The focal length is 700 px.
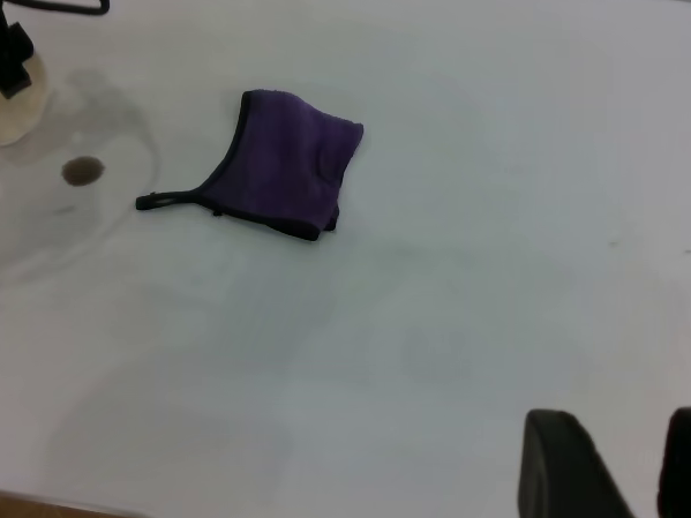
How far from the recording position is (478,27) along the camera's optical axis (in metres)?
0.693

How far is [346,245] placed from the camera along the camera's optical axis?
0.554 m

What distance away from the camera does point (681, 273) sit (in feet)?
1.808

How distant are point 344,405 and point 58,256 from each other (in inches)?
9.76

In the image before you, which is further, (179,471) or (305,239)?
(305,239)

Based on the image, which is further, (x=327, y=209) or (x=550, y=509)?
(x=327, y=209)

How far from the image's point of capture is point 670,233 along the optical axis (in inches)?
22.47

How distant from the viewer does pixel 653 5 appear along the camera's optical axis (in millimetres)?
719

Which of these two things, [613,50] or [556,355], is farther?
[613,50]

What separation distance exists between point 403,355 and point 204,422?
0.146 metres

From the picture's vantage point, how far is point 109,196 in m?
0.571

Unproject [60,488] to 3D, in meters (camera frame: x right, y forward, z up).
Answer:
(-0.181, 0.449, -0.147)

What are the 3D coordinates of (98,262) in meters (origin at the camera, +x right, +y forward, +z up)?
(-0.189, 0.538, -0.003)

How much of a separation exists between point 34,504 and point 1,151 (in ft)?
0.984

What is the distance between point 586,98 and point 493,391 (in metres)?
0.308

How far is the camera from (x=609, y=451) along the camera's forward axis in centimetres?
47.5

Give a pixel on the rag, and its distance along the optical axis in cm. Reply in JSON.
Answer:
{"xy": [283, 174], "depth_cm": 58.2}

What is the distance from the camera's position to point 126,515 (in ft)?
1.450
